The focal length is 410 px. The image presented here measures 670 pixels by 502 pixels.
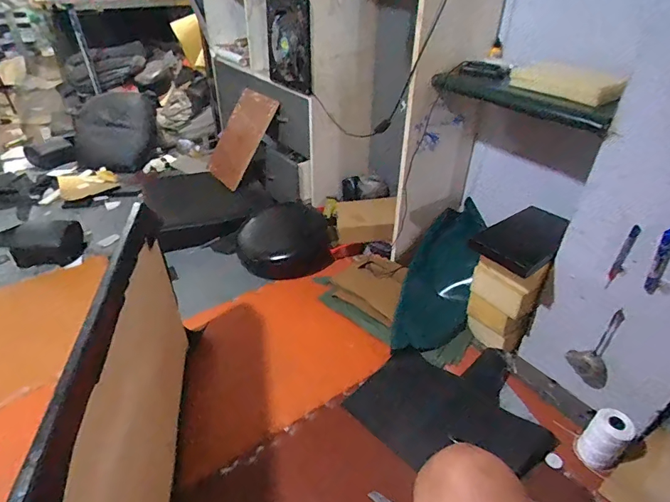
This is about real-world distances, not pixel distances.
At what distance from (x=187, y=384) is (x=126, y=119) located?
1.397 m

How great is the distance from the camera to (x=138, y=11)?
1.923 meters

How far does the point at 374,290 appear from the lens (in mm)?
1253

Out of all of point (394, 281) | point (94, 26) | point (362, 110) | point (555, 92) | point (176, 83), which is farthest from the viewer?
point (176, 83)

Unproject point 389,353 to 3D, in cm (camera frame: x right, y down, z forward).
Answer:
(15.0, 28.3, 112.5)

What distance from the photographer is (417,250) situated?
1.301 meters

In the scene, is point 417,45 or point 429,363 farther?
point 429,363

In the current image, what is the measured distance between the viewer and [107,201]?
67.34 inches

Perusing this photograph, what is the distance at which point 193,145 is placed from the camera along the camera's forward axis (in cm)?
214.7

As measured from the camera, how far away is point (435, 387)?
1.014m

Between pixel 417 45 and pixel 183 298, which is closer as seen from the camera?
pixel 417 45

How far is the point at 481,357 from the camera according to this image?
110.1 cm

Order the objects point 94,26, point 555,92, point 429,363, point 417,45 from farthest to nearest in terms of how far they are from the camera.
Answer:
1. point 94,26
2. point 429,363
3. point 417,45
4. point 555,92

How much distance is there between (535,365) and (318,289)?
2.095 feet

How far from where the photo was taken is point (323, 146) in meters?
1.519

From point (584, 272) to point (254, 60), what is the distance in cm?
138.6

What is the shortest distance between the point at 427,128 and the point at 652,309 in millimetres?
653

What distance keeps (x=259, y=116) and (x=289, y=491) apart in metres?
1.304

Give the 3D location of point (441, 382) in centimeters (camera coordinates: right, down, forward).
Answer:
(26.6, 33.0, 102.1)

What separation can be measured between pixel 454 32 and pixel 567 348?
834mm

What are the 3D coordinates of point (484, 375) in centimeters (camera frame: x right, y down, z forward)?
(39.4, 32.8, 107.9)

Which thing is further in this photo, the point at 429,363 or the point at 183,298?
the point at 183,298

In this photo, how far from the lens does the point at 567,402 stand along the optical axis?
100.1 cm
